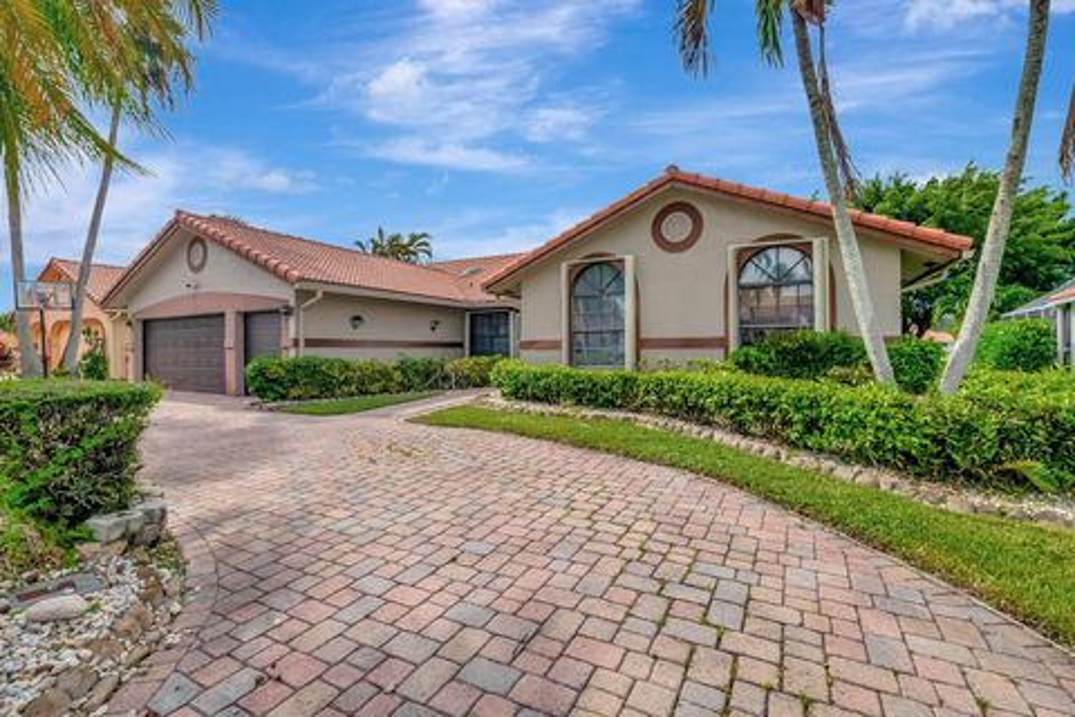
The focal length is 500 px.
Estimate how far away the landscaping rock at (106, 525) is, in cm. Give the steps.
Endpoints: (86, 525), (126, 525)
Physical span ~ 30.0 cm
Span in the image = 126 - 86 = 40 px
Distance = focal length * physical span / span in the image = 500 * 30.0 / 40 = 375.0 cm
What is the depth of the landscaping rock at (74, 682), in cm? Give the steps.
Endpoints: (94, 670), (71, 699)
Physical span ~ 16.8 cm
Span in the image = sqrt((94 - 71)**2 + (699 - 670)**2) = 37 px
Distance = focal length * physical span / span in the image = 500 * 16.8 / 37 = 227.0 cm
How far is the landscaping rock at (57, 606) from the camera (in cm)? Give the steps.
Endpoints: (25, 612), (89, 604)
Physical span ~ 35.6 cm
Span in the image = sqrt((89 - 25)**2 + (612 - 604)**2) = 64 px
Distance = focal length * physical span / span in the image = 500 * 35.6 / 64 = 278.1 cm
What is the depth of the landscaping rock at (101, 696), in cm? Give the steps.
Endpoints: (117, 675), (86, 712)
Physical span ~ 22.6 cm
Span in the image = sqrt((117 - 86)**2 + (712 - 675)**2) = 48 px
Distance = focal length * physical span / span in the image = 500 * 22.6 / 48 = 235.4 cm
